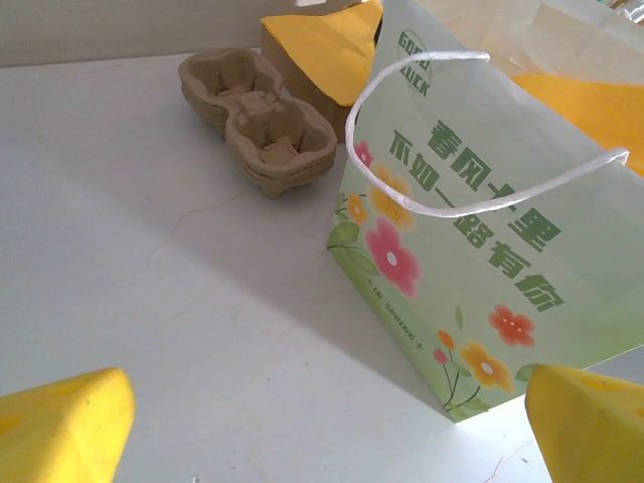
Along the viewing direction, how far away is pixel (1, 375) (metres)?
0.307 metres

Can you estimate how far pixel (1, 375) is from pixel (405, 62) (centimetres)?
36.7 centimetres

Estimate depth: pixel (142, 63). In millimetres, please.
549 millimetres

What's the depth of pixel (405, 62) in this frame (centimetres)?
17.2 centimetres

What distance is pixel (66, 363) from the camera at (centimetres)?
32.0 centimetres

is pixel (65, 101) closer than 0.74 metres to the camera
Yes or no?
yes

